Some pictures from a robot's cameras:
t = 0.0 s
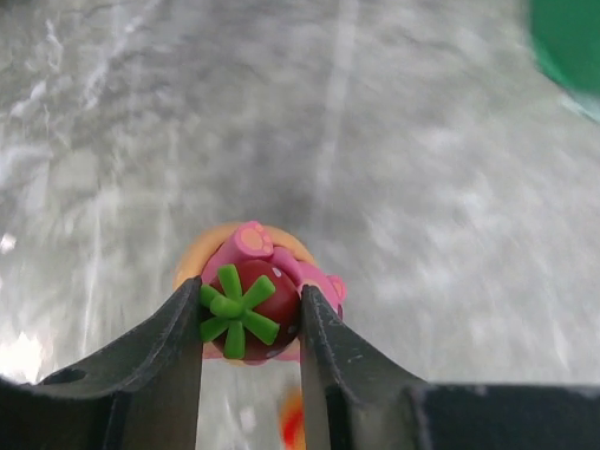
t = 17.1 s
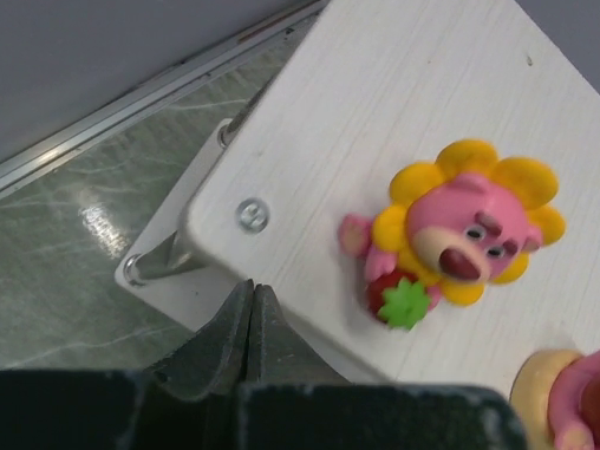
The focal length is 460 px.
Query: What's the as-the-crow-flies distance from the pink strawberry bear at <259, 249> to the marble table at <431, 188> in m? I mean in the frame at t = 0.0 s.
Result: Close to 0.137 m.
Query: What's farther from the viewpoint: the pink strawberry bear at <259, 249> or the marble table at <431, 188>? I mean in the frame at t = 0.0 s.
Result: The more distant is the marble table.
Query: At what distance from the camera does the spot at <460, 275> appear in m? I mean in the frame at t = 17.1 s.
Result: Estimated at 0.135 m.
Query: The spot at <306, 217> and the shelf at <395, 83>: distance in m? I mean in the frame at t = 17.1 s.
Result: Around 0.075 m, point to point.
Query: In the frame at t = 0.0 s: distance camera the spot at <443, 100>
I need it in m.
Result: That's 0.250 m.
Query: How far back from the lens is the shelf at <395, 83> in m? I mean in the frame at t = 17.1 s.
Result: Somewhere near 0.199 m.
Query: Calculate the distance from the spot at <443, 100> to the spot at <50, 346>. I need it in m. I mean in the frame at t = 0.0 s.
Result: Somewhere around 0.229 m.
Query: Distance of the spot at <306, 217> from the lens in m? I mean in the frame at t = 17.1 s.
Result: It's about 0.170 m away.
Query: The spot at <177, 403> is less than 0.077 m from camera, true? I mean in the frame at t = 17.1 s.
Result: Yes.
